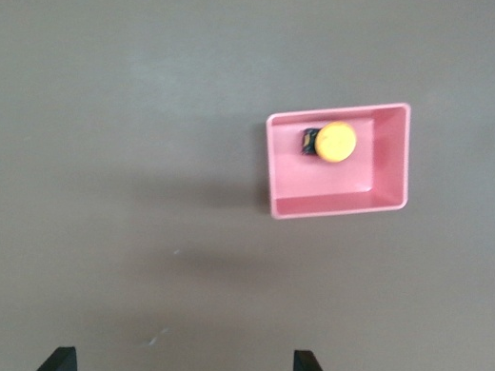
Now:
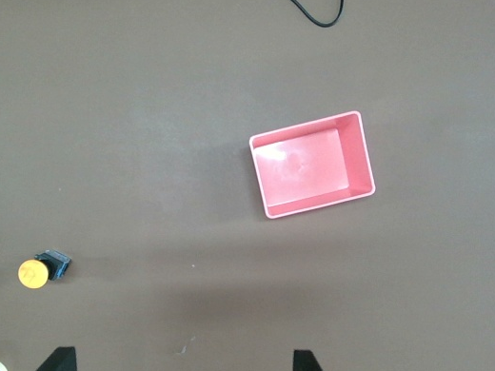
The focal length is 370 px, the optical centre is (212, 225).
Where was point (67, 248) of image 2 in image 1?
[29, 210]
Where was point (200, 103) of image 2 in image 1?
[213, 57]
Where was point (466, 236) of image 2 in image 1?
[489, 265]
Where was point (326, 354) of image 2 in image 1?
hidden
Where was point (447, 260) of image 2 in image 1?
[461, 288]
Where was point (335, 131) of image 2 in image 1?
[370, 122]
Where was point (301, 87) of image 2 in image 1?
[340, 59]
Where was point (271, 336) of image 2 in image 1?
[251, 340]
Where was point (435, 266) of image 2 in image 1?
[446, 293]
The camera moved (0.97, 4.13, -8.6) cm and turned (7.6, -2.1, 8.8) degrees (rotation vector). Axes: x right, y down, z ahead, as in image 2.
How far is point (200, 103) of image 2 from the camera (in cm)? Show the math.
Match in image 1: (213, 57)
Lens distortion: small
Without the rotation = (213, 57) rotated by (-7.6, 2.1, -8.8) degrees = (205, 114)
Parallax in y = 114 − 103 = 11 px
Pixels from centre = 114 − 225 = -111 px
Depth = (focal length × move down − pixels from centre × move ahead) ÷ parallax = (370 × 4.13 − (-111) × (-8.6)) ÷ 11 = (1528.1 − 954.6) ÷ 11 = 573.5 ÷ 11 = 52.1 cm
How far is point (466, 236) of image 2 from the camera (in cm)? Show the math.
Match in image 1: (489, 265)
Lens distortion: small
Without the rotation = (489, 265) rotated by (-7.6, 2.1, -8.8) degrees = (522, 271)
Parallax in x = 522 − 466 = 56 px
Pixels from centre = 522 − 212 = 310 px
Depth = (focal length × move right − pixels from centre × move ahead) ÷ parallax = (370 × 0.97 − 310 × (-8.6)) ÷ 56 = (358.9 − (-2666)) ÷ 56 = 3024.9 ÷ 56 = 54.0 cm
